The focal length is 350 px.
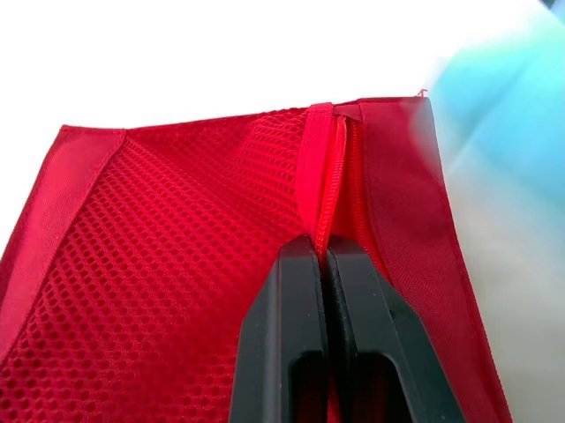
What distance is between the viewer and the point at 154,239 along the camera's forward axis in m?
0.120

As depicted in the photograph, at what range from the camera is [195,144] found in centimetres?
14.5

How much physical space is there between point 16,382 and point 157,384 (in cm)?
4.6

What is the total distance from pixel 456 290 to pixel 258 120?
3.76 inches

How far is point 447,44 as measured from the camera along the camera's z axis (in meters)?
0.277

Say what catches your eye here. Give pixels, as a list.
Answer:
- mesh pocket (177, 265)

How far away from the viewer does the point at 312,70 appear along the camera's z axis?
0.264 metres

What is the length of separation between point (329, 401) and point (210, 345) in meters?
0.042

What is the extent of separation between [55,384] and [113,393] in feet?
0.063

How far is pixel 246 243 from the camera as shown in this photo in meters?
0.110

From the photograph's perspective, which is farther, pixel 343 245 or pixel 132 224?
pixel 132 224

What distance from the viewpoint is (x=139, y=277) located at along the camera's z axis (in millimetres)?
113

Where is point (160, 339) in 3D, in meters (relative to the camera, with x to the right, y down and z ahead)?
(-0.036, 0.037, 0.101)

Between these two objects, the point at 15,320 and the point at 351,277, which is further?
the point at 15,320

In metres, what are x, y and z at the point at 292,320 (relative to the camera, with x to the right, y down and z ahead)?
(0.002, 0.018, 0.060)

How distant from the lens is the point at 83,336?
0.105 meters

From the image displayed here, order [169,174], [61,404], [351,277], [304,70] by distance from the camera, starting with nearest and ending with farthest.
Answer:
[351,277] < [61,404] < [169,174] < [304,70]

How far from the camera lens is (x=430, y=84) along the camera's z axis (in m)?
0.246
